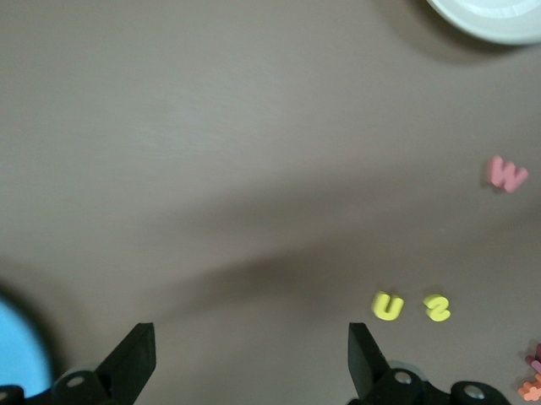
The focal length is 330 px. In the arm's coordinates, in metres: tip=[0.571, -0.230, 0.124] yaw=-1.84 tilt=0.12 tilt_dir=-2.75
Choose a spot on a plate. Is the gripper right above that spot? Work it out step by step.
Plate: pixel (500, 21)
Where the gripper would land: (250, 251)
Error right in the picture: about 0.211 m
Error up in the picture: about 0.189 m
Picture right, in the arm's axes = (cos(yaw), sin(yaw)) = (cos(-1.84), sin(-1.84)) = (-0.266, -0.964)
Picture up, in the arm's axes = (-sin(yaw), cos(yaw)) = (0.964, -0.266)
Move = error right * picture right + error up * picture up = 0.211 * (-0.266, -0.964) + 0.189 * (0.964, -0.266) = (0.126, -0.254) m
New position = tip + move = (0.571, -0.230) + (0.126, -0.254) = (0.697, -0.484) m
Distance to move = sqrt(0.126^2 + (-0.254)^2) = 0.284 m
Lined up (within 0.02 m)? 0.284 >= 0.02, so no
